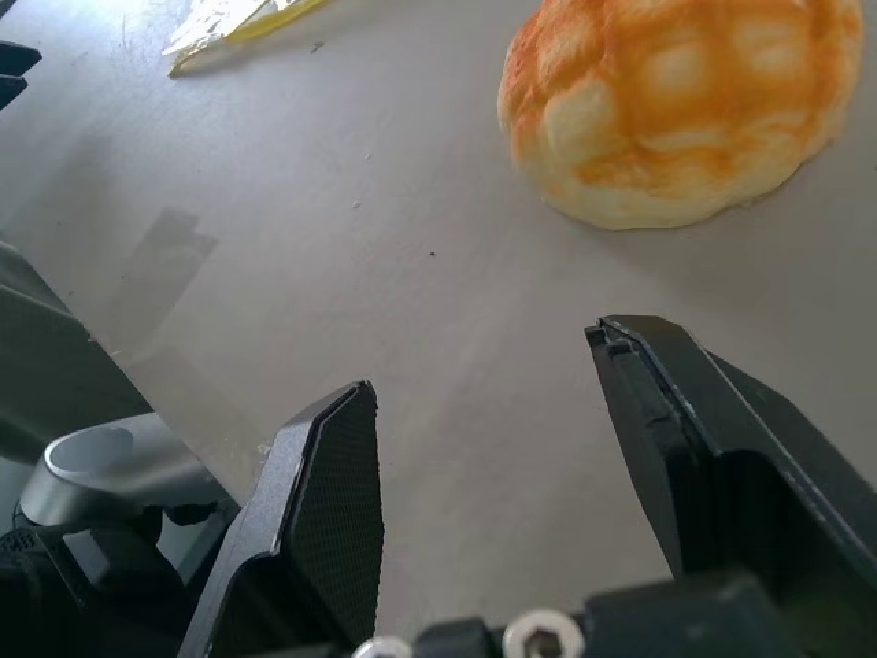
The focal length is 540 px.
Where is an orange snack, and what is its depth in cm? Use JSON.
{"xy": [681, 102], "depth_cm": 11.5}
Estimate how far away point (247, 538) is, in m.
0.064
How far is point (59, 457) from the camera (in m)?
0.394
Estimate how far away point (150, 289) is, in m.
0.237
